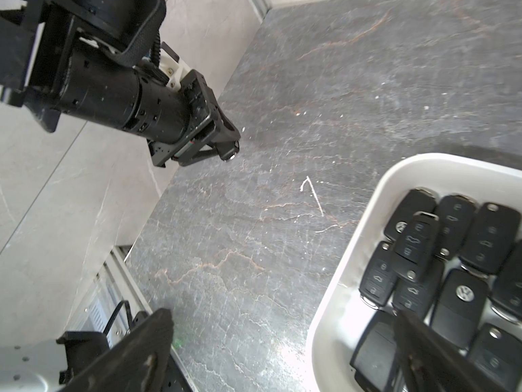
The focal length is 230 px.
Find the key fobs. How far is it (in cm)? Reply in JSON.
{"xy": [490, 233], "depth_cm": 22.0}
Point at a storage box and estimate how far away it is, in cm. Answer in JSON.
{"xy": [484, 176], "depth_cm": 21.0}
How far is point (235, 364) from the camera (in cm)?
31.6
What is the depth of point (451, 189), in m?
0.251
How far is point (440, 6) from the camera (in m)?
0.359
